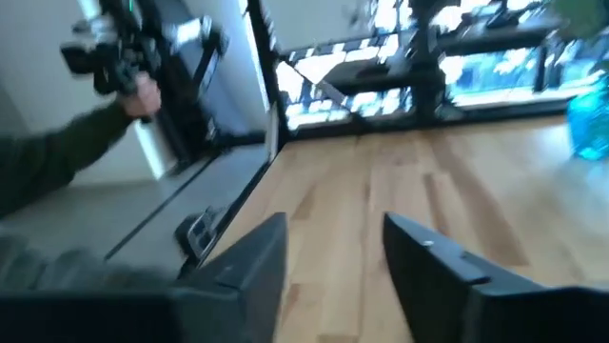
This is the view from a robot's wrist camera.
What's the distance to the surface at [340, 74] from the camera position? -> Measured from the camera, the surface at [340, 74] is 115 cm away.
camera to the surface at [484, 216] longer than camera to the surface at [532, 131]? -> no
Say the depth of the surface at [49, 101]. -> The surface at [49, 101] is at a depth of 255 cm.
In terms of distance to the camera, which is greater: the surface at [140, 178] or the surface at [252, 292]? -> Seen from the camera, of the surface at [140, 178] and the surface at [252, 292] the further one is the surface at [140, 178].
Estimate depth: the surface at [442, 182]. -> The surface at [442, 182] appears at a camera distance of 51 cm.
Distance between the surface at [442, 182] and the surface at [484, 216] please -> The Euclidean distance from the surface at [442, 182] to the surface at [484, 216] measures 11 cm.
Distance of the surface at [252, 292] relative to the surface at [340, 74]? -> The straight-line distance between the surface at [340, 74] and the surface at [252, 292] is 116 cm.
